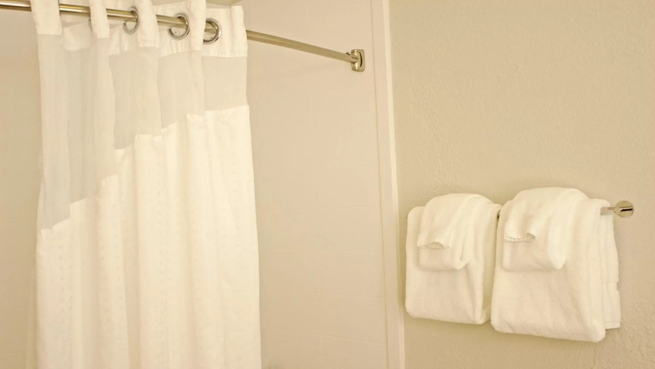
width of the stacked white towel at [555, 267]? 0.31 metres wide.
